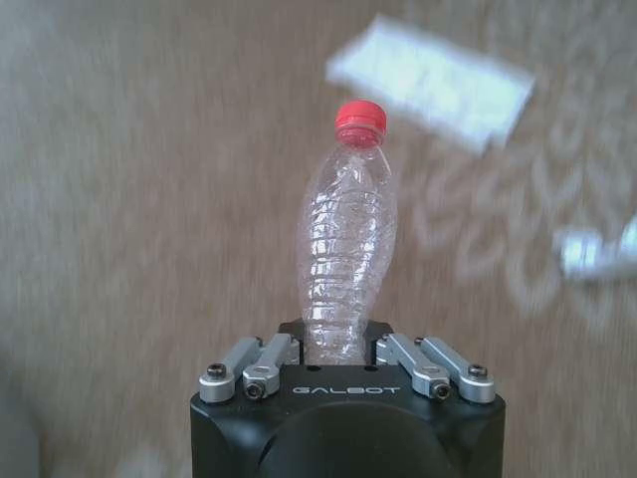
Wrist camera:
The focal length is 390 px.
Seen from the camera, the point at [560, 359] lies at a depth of eleven inches.
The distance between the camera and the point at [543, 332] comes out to eleven inches.
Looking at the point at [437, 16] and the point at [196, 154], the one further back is the point at [437, 16].
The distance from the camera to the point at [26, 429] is ten inches.
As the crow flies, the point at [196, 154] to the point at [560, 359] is thirteen inches.
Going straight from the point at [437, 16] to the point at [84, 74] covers sixteen inches.
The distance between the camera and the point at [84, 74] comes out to seventeen inches.
